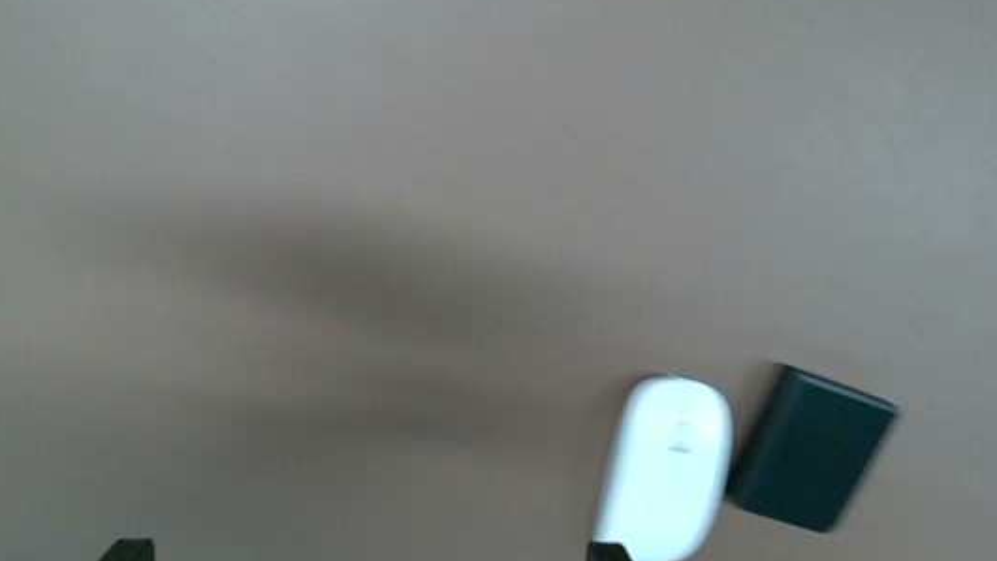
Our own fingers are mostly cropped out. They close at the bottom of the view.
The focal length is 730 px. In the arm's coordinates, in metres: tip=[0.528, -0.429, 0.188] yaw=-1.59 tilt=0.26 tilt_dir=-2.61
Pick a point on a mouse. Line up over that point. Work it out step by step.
Mouse: at (664, 471)
Where the gripper would land: (338, 289)
Offset right in the image ≈ 0.162 m
Offset up in the image ≈ -0.101 m
Image right, in the arm's axes = (cos(yaw), sin(yaw)) = (cos(-1.59), sin(-1.59)) = (-0.019, -1.000)
Image up, in the arm's axes = (-sin(yaw), cos(yaw)) = (1.000, -0.019)
Move = offset right · image right + offset up · image up = 0.162 · (-0.019, -1.000) + (-0.101) · (1.000, -0.019) = (-0.104, -0.160) m
Target = tip + move = (0.528, -0.429) + (-0.104, -0.160) = (0.424, -0.589) m
Distance to move = √((-0.104)² + (-0.160)²) = 0.191 m
Already lined up (within 0.02 m)? 0.191 ≥ 0.02, so no
